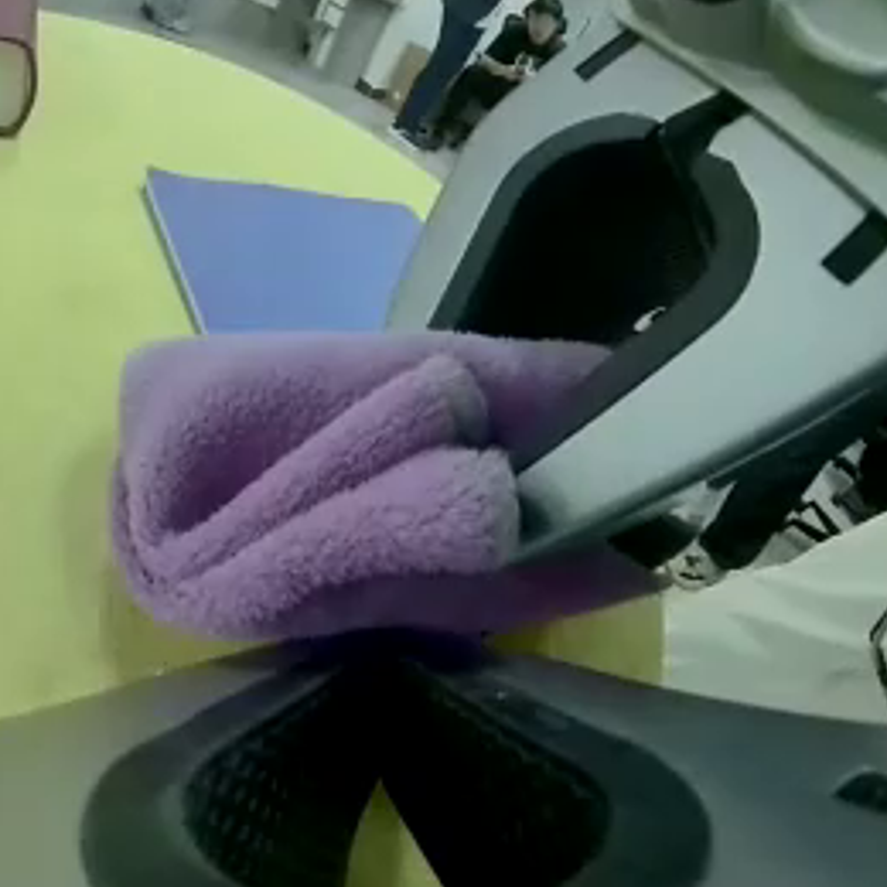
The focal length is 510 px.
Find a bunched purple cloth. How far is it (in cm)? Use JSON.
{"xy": [305, 489], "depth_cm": 8.1}
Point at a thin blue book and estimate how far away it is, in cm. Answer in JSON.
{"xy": [291, 243], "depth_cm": 21.3}
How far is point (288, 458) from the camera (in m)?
0.085
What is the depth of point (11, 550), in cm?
8.9
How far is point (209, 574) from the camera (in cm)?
7.9
